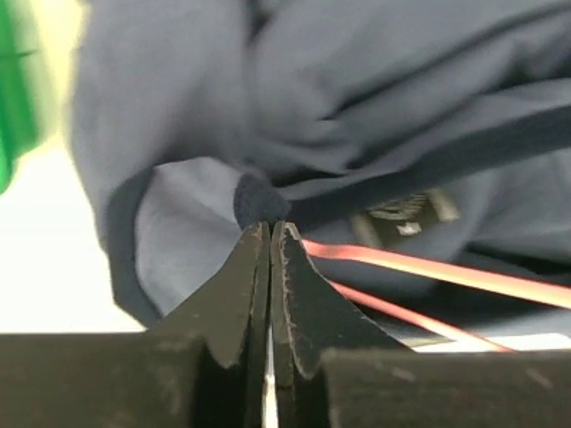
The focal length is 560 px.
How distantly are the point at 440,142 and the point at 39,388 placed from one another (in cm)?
21.1

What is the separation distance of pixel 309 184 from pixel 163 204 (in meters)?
0.077

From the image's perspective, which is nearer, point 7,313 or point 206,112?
point 206,112

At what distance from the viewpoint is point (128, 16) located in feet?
0.655

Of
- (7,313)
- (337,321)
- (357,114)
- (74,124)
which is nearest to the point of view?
(337,321)

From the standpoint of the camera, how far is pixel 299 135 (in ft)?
0.795

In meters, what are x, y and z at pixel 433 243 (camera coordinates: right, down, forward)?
(0.065, 0.013, 0.252)

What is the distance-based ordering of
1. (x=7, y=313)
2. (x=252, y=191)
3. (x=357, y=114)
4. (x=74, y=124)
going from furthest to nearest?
(x=7, y=313), (x=357, y=114), (x=74, y=124), (x=252, y=191)

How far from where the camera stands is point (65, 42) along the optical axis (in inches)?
10.85

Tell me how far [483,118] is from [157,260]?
13.3cm

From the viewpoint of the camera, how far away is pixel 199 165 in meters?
0.201

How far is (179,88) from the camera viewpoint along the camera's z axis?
0.683ft

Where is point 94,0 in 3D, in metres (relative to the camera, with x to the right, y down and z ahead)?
(-0.072, -0.080, 0.203)

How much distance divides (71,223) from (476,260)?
21.1 cm

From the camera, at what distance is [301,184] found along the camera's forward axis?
258mm

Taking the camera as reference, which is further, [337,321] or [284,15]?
[284,15]

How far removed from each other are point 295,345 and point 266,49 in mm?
164

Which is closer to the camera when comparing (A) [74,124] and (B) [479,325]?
(A) [74,124]

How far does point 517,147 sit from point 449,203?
0.049 m

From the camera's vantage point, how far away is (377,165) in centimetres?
24.7

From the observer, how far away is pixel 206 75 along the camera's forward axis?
210mm

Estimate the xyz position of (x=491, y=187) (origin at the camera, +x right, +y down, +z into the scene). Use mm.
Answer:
(89, -12, 244)

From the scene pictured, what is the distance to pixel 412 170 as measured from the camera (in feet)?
0.762
